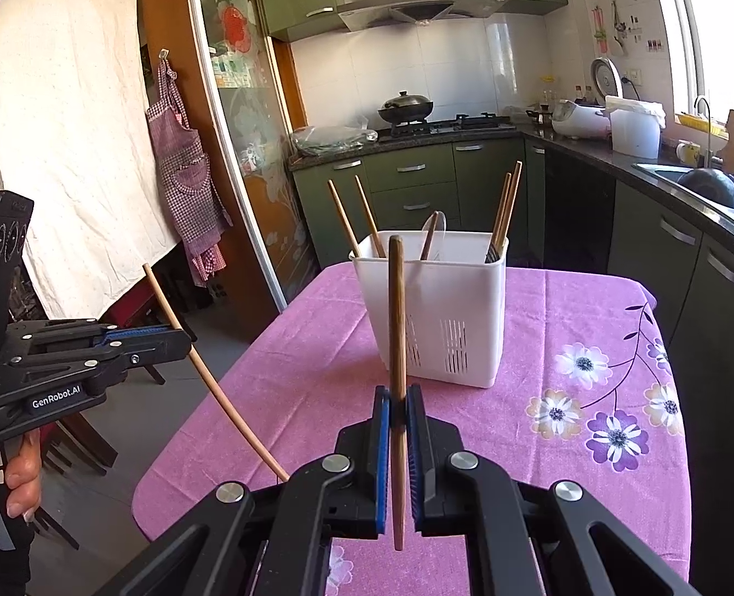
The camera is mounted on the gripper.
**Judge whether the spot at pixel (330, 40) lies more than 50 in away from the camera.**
yes

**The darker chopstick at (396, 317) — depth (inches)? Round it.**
about 5 in

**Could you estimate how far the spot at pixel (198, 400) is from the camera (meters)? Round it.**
about 1.49 m

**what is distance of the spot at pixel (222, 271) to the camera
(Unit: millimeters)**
about 1538 mm

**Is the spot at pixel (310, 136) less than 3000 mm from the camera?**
yes

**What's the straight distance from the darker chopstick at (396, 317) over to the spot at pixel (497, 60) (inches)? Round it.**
about 95 in

